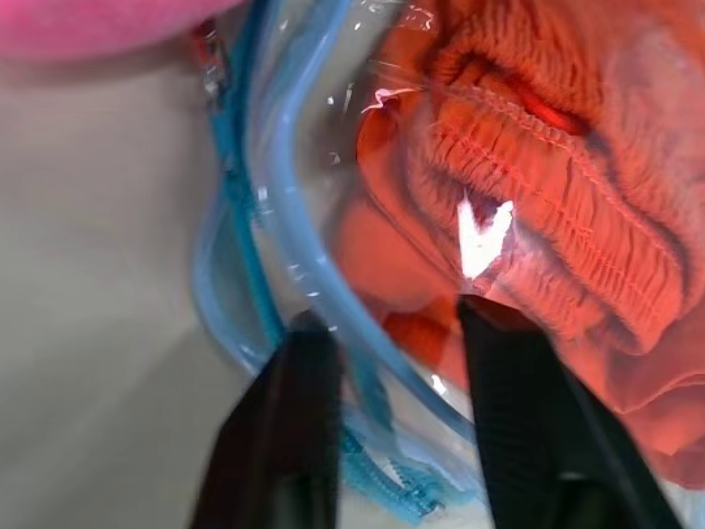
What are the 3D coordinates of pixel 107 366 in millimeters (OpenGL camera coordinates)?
(-50, -21, -105)

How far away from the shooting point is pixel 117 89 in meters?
0.116

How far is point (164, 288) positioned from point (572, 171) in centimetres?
9.5

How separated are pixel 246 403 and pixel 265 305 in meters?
0.040

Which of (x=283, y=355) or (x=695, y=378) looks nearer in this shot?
(x=283, y=355)

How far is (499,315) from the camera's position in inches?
3.43

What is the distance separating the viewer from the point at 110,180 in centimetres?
11.4

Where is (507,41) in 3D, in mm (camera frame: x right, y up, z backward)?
(35, 51, -116)

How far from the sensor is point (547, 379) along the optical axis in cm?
7.0

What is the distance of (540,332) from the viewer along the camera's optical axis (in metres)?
0.080

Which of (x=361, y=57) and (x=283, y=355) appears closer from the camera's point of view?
(x=283, y=355)

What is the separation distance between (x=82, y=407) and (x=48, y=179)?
0.049m

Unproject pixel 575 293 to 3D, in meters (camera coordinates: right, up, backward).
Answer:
(0.053, -0.007, -0.122)

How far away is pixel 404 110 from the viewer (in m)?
0.117

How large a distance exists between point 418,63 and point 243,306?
6.8cm

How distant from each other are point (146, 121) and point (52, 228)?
3.1 centimetres

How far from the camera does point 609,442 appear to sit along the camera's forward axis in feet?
0.209

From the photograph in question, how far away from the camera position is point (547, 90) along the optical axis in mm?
115

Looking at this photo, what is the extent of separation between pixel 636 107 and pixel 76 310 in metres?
0.136

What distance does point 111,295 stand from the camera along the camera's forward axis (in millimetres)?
110
